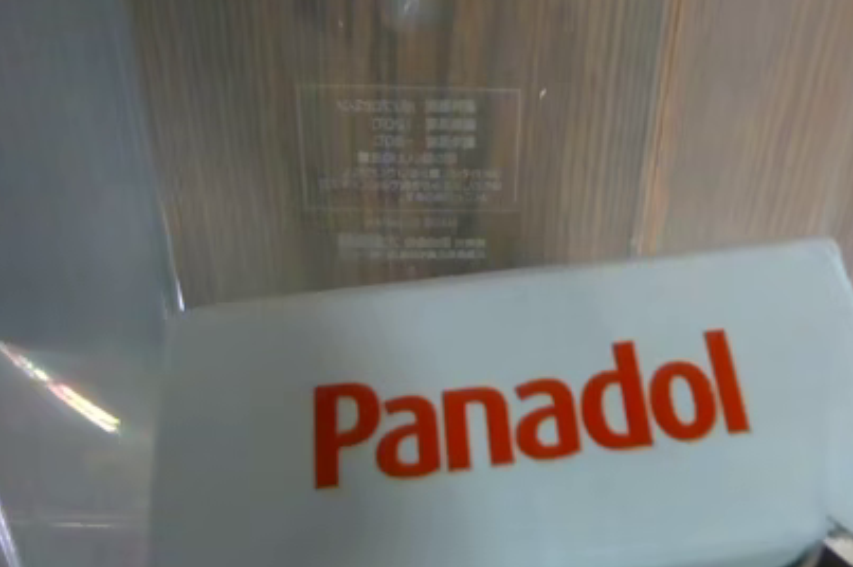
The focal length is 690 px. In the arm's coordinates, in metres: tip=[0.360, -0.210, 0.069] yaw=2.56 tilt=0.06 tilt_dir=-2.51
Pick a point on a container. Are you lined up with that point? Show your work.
Container: pixel (771, 32)
Spot straight below the gripper: (512, 223)
Error right in the picture ≈ 0.058 m
Error up in the picture ≈ 0.047 m
Picture right, in the arm's axes = (cos(yaw), sin(yaw)) = (cos(2.56), sin(2.56)) = (-0.836, 0.549)
Picture up, in the arm's axes = (-sin(yaw), cos(yaw)) = (-0.549, -0.836)
Move = error right · picture right + error up · picture up = 0.058 · (-0.836, 0.549) + 0.047 · (-0.549, -0.836) = (-0.074, -0.007) m
New position = tip + move = (0.360, -0.210) + (-0.074, -0.007) = (0.286, -0.217) m
Distance to move = √((-0.074)² + (-0.007)²) = 0.074 m
Lined up (within 0.02 m)? 0.074 ≥ 0.02, so no
